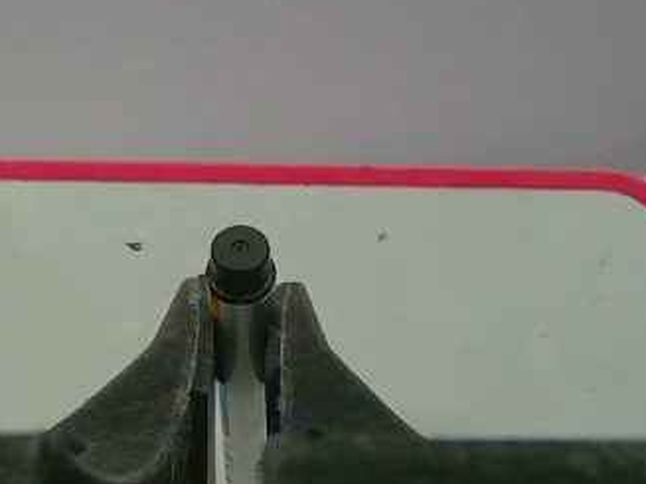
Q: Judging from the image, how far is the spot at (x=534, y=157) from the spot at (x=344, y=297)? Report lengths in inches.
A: 19.3 inches.
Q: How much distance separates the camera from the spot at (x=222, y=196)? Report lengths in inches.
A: 8.7 inches.
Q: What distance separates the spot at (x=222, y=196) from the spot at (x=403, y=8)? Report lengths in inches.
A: 15.8 inches.
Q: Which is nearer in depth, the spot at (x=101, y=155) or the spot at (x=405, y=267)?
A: The spot at (x=405, y=267).
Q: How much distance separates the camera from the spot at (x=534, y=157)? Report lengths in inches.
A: 26.3 inches.
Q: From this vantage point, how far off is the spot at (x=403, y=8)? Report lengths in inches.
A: 22.8 inches.
